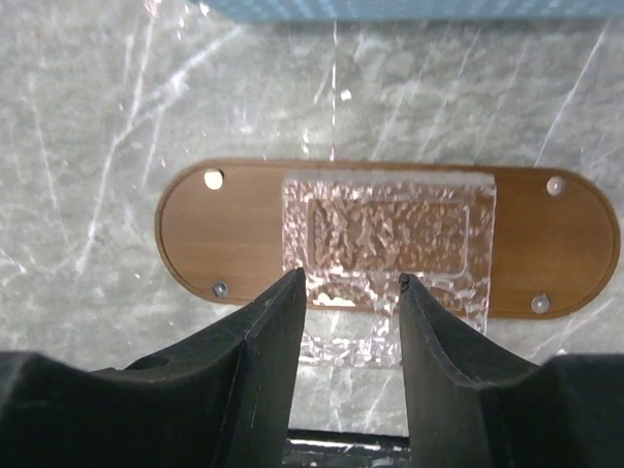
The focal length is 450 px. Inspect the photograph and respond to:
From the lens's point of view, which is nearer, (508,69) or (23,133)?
(508,69)

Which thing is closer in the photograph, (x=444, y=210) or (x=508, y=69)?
(x=444, y=210)

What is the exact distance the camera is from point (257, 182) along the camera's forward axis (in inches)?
11.93

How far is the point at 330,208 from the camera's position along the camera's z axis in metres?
0.214

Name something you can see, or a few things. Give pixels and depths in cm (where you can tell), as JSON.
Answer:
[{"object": "clear holder", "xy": [386, 228]}, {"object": "tray", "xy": [220, 228], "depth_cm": 31.4}]

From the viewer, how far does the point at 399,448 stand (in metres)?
0.345

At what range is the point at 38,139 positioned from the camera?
0.358 meters

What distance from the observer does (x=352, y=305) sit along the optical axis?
0.731ft

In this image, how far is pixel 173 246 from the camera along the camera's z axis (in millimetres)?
323

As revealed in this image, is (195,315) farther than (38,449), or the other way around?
(195,315)

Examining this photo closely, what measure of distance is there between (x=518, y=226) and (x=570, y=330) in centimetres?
9.7

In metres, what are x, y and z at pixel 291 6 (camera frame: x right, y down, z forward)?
(-0.011, -0.131, 0.259)

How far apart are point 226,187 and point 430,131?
144 millimetres

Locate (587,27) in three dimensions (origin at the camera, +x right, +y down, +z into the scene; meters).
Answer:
(0.181, -0.137, 0.272)

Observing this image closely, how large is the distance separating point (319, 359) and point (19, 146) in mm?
289

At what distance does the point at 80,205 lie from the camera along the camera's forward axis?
361 millimetres

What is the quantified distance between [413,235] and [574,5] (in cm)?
16.9

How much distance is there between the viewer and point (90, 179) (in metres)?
0.356
